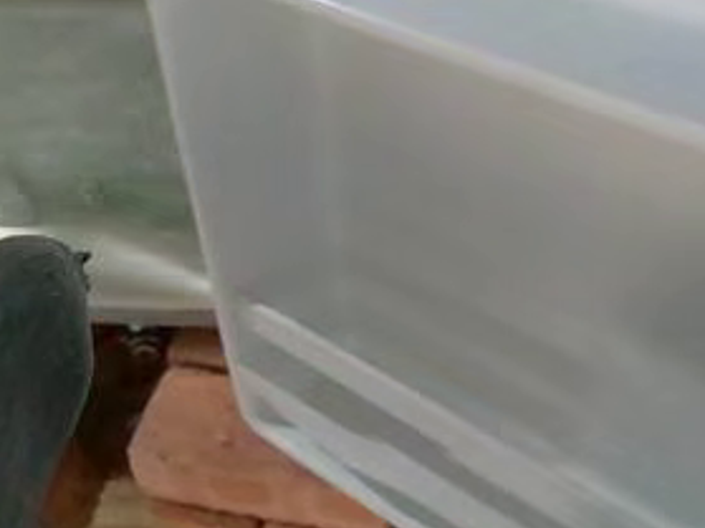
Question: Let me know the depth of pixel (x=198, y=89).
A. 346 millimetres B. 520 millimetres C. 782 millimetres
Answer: B.

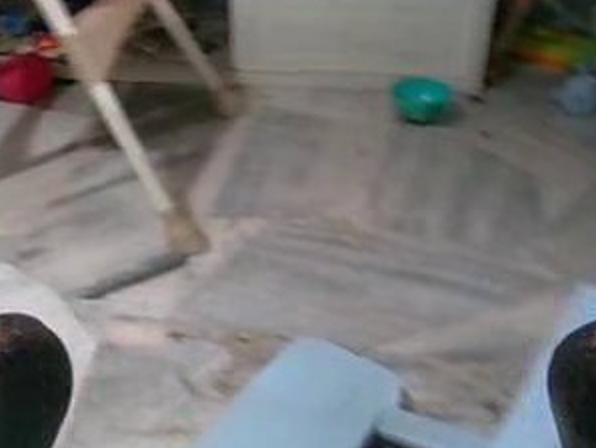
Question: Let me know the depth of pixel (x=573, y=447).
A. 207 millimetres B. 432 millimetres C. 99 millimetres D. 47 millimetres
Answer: C.

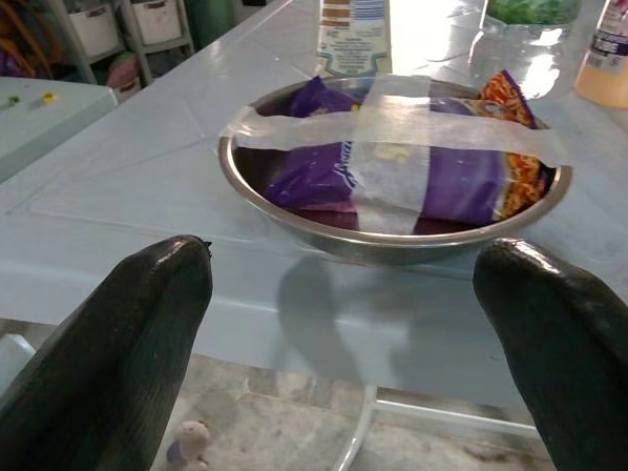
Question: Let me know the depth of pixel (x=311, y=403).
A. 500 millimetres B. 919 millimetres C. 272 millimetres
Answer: B.

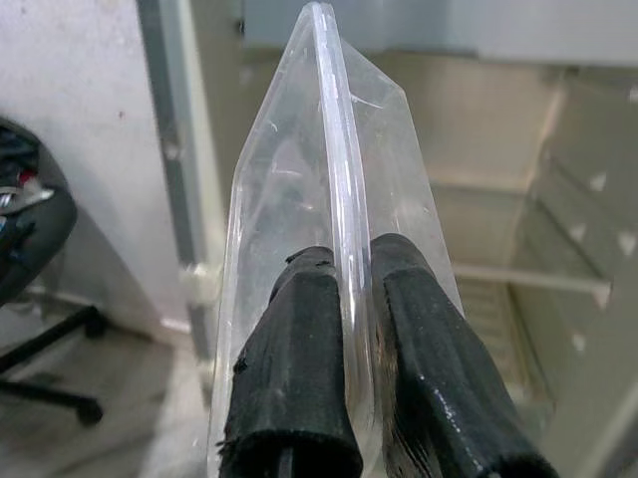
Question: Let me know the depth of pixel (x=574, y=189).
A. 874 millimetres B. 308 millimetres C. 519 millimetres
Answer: C.

